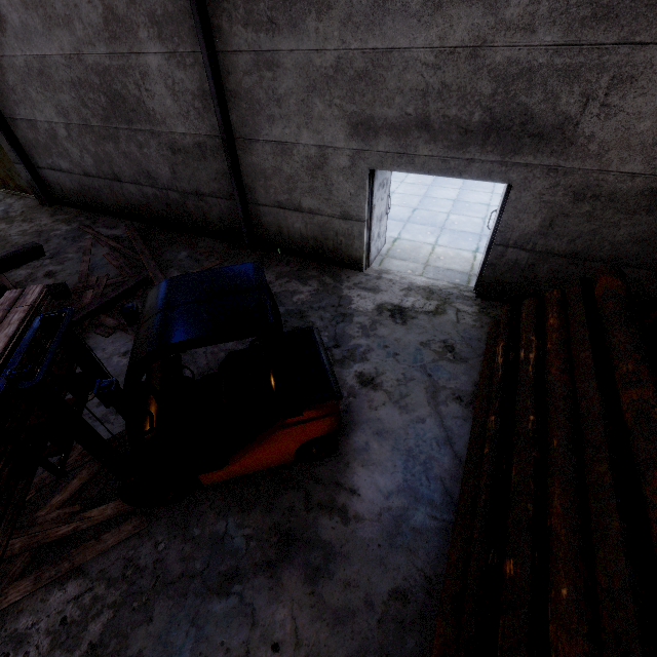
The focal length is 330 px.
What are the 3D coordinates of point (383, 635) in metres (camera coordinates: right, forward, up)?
(0.51, 3.04, -2.84)

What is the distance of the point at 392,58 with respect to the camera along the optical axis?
475 cm

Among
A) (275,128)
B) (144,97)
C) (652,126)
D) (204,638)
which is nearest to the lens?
(204,638)

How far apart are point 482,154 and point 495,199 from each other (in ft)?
20.1

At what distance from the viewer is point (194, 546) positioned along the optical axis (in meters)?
3.61

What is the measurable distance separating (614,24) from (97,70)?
9059mm

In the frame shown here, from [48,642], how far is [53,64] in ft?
34.5

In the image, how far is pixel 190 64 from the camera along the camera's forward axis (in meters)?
6.07

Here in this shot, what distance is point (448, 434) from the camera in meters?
4.46

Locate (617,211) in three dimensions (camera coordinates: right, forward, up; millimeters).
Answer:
(4203, 4777, 1694)

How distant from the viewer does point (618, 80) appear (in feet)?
13.0

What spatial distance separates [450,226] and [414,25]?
5296 millimetres

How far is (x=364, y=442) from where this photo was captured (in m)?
4.42

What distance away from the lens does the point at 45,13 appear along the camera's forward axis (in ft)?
21.9

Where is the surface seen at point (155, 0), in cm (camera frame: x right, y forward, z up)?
(-296, 563, 562)

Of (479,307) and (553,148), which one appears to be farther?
(479,307)

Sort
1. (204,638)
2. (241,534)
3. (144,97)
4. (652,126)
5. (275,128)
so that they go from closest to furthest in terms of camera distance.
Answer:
(204,638)
(241,534)
(652,126)
(275,128)
(144,97)

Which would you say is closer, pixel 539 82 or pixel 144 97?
pixel 539 82

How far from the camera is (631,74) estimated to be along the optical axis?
3.90m

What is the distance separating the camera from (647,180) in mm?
4426

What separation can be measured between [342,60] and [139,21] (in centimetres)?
405

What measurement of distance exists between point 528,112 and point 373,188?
2618mm
